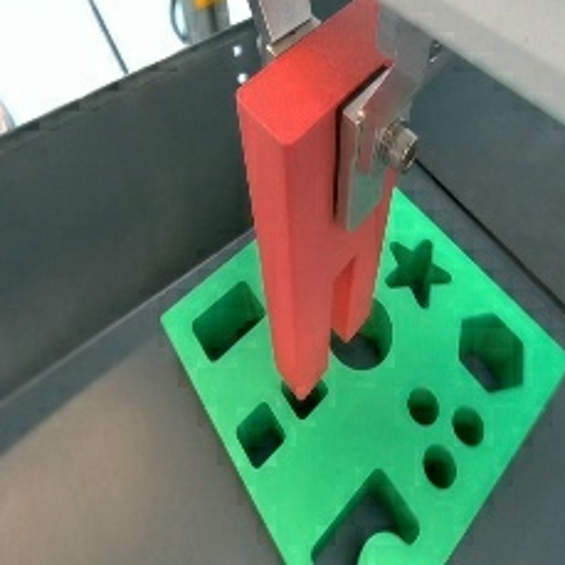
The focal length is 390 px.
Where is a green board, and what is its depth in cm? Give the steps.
Pixel: (413, 378)
Edge pixels: (235, 461), (521, 311)
Span in the image = sqrt((521 - 235)**2 + (461 - 311)**2) = 323 px
Physical span ~ 23.8 cm
Depth = focal length * physical span / span in the image = 390 * 23.8 / 323 = 28.7 cm
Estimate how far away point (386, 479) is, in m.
0.257
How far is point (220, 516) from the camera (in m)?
0.287
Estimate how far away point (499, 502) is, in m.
0.291
